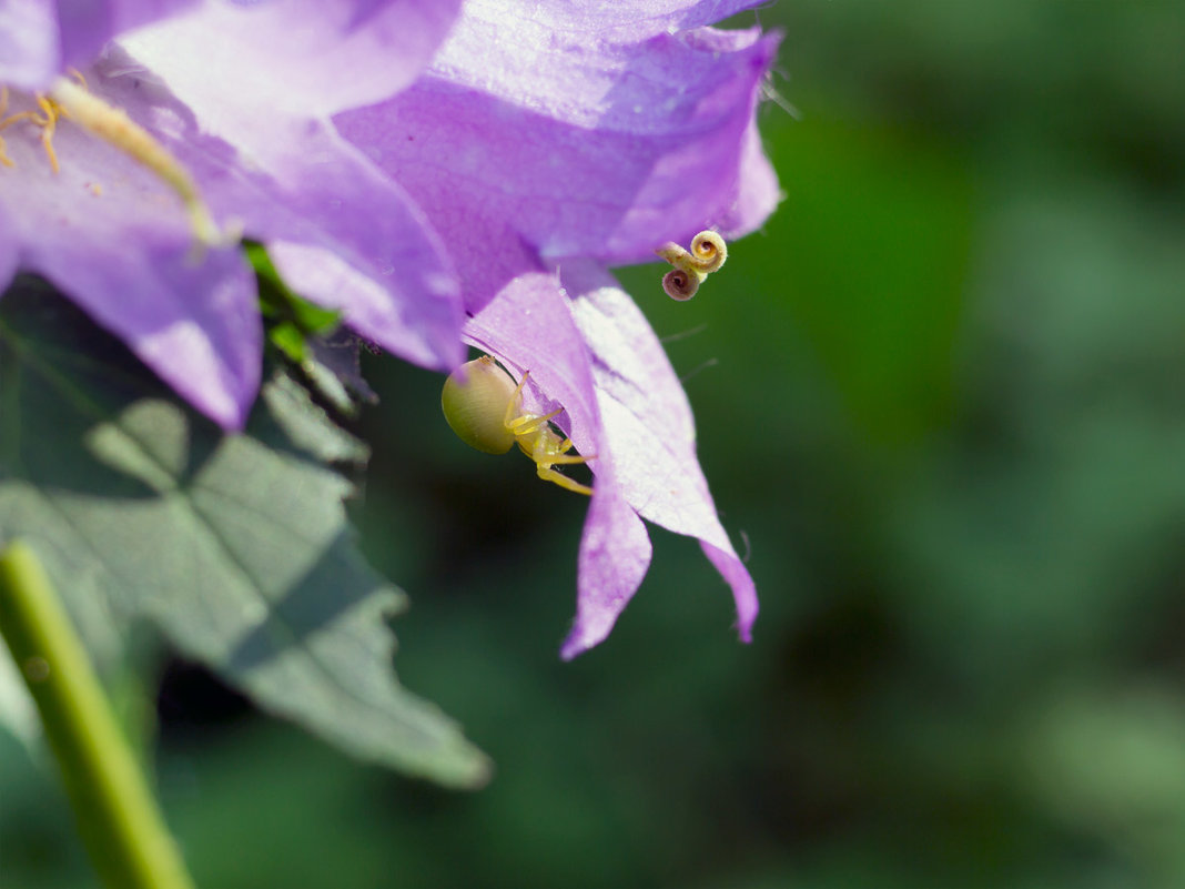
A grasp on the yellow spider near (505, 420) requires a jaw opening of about 0.5 cm.
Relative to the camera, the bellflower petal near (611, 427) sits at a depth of 10.5 cm.
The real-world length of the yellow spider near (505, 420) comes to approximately 1.0 cm.
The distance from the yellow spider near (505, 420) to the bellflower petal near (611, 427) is 1.1 cm.
